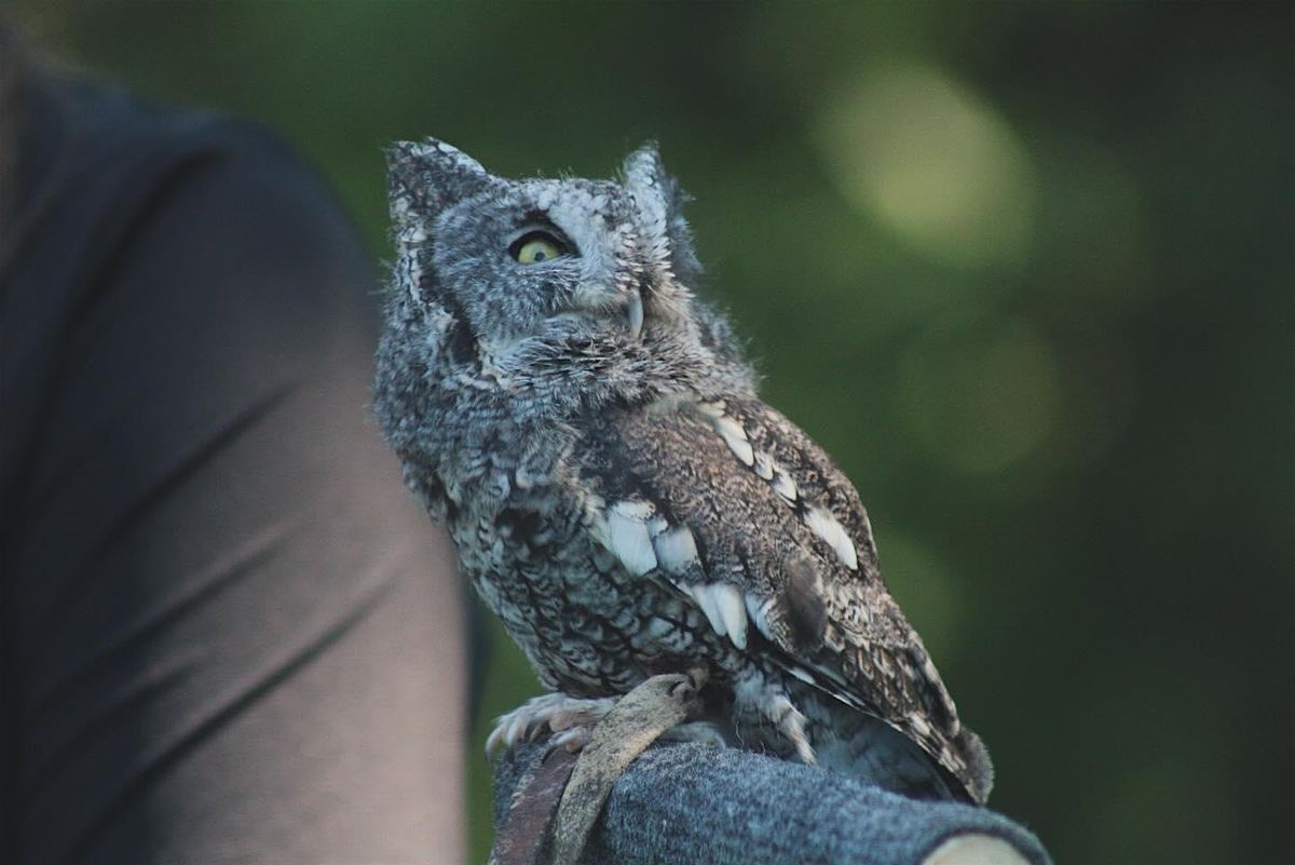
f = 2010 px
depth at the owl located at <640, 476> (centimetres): 47.0
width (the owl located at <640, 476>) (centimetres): 8.2
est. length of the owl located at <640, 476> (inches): 7.9
